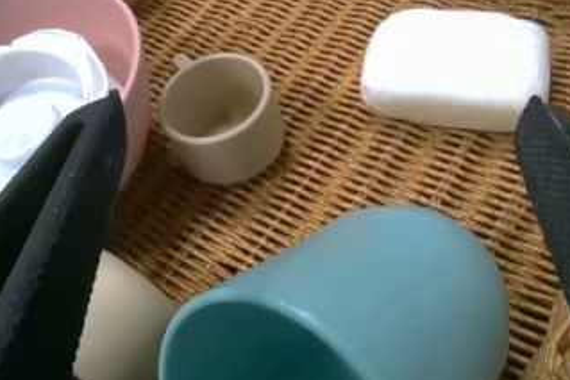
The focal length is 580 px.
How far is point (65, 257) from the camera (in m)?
0.092
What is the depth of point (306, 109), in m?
0.309
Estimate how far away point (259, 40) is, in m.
0.344
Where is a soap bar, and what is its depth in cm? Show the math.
Pixel: (456, 61)
Edges: (365, 59), (550, 77)
Span in pixels = √((550 - 365)² + (77 - 59)²) = 186 px
Physical span ≈ 8.3 cm
Depth = focal length × physical span / span in pixels = 580 × 8.3 / 186 = 25.9 cm
